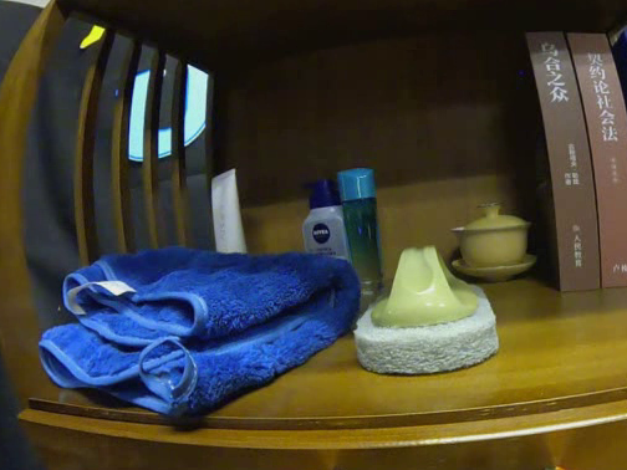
Q1. Estimate depth: the handle at (422, 289).
A1. 7 inches

Q2. Tell me the distance from the viewpoint to the saucer at (495, 271).
A2. 14 inches

Q3. The folded blue towel at (200, 323) — depth?
A3. 7 inches

Q4. Measure the straight-line distance from the folded blue towel at (200, 323) to the saucer at (495, 271).
A4. 11 inches

Q5. Compare the depth of the spot at (510, 398) and the spot at (487, 93); which is closer to the camera?
A5. the spot at (510, 398)

